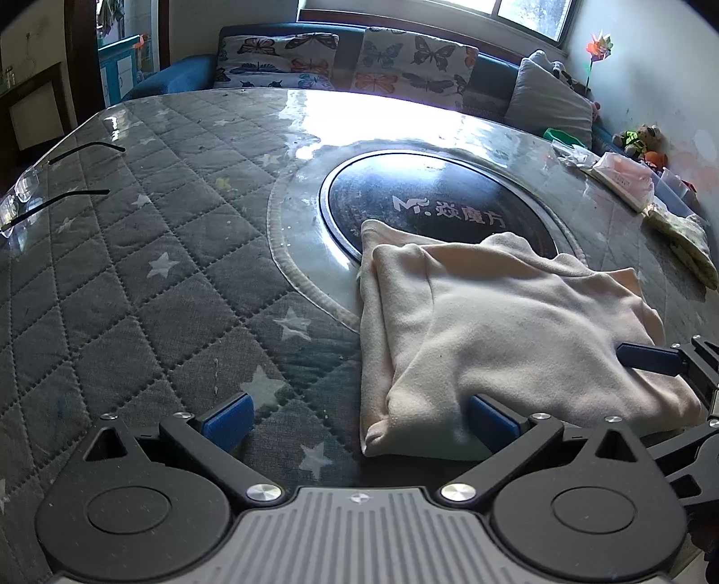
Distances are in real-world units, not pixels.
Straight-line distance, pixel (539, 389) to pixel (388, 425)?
8.8 cm
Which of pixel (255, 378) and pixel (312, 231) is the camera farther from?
pixel (312, 231)
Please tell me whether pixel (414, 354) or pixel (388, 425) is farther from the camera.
pixel (414, 354)
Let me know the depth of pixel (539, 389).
15.8 cm
